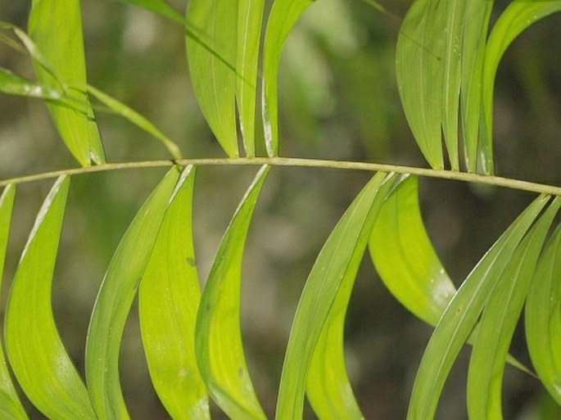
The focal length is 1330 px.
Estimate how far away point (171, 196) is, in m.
0.581
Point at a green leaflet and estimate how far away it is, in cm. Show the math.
Location: (120, 302)
Opposite edges: (96, 413), (174, 167)
Span in pixels = sqrt((174 - 96)^2 + (413 - 167)^2) = 258 px
Actual span: about 10.8 cm
Distance = focal length * actual span / span in pixels = 1330 * 10.8 / 258 = 55.7 cm
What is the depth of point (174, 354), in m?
0.578
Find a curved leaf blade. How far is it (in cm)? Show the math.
Location: (410, 256)
Opposite edges: (391, 194), (430, 323)
Span in pixels = sqrt((430 - 391)^2 + (323 - 194)^2) = 135 px
Actual span: about 6.6 cm
Distance = focal length * actual span / span in pixels = 1330 * 6.6 / 135 = 65.0 cm
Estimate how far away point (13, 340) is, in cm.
57.4
